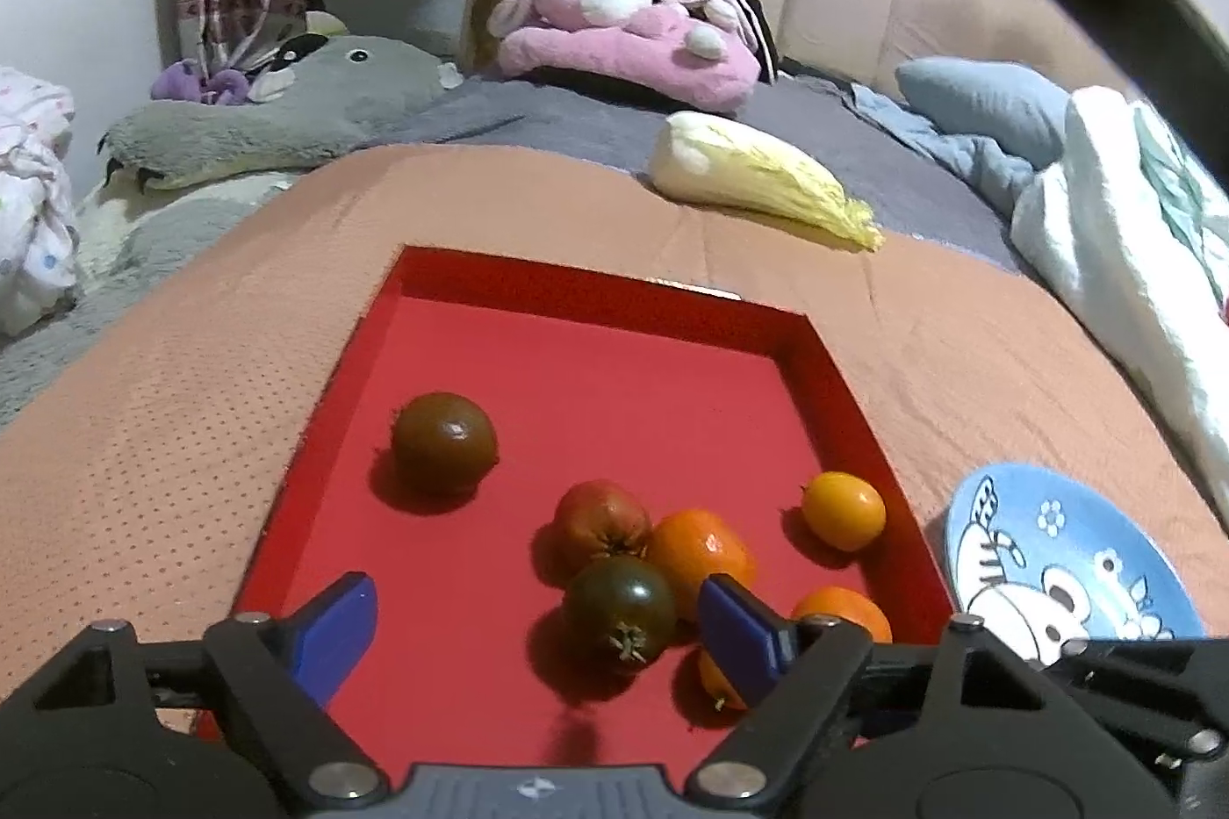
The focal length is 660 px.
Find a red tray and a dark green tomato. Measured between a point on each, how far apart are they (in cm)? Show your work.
Red tray: pixel (830, 373), depth ~ 32.5 cm
Dark green tomato: pixel (620, 606), depth ~ 18.7 cm
Difference in the image plane ~ 15.5 cm
Depth difference = 32.5 - 18.7 = 13.8 cm
Straight-line distance = sqrt(difference in the image plane**2 + depth difference**2) = sqrt(15.5**2 + 13.8**2) = 20.8 cm
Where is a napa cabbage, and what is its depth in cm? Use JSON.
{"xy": [760, 176], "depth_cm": 51.6}
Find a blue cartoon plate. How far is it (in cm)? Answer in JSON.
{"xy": [1067, 575], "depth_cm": 27.0}
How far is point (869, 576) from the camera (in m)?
0.25
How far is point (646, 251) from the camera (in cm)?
45.1
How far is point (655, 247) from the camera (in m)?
0.46
